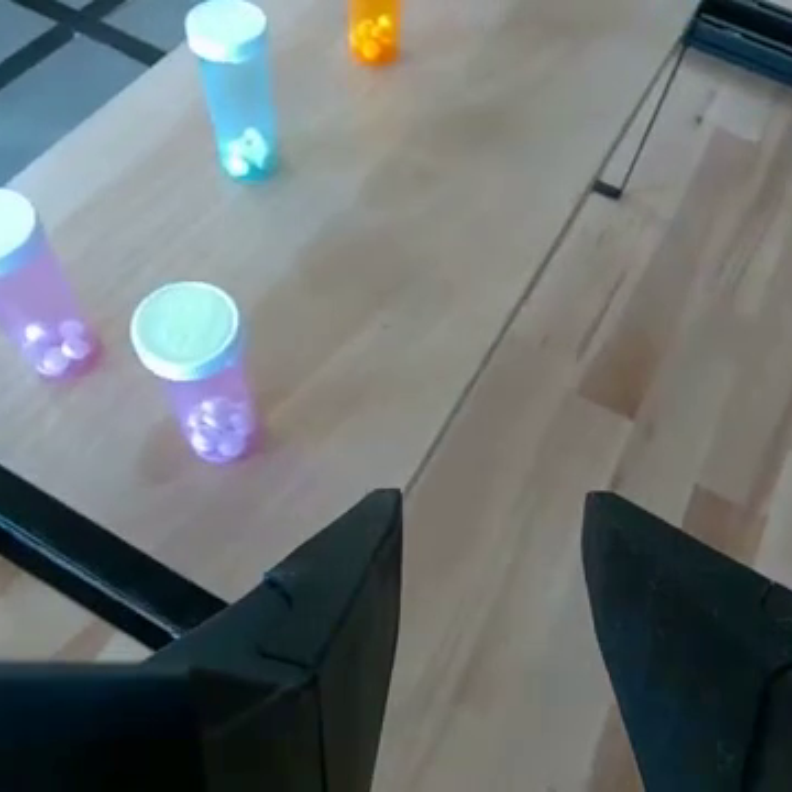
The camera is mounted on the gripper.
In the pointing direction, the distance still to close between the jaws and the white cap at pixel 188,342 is 7.1 centimetres.
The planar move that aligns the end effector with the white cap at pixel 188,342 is 7.1 centimetres to the left and 1.0 centimetres up.
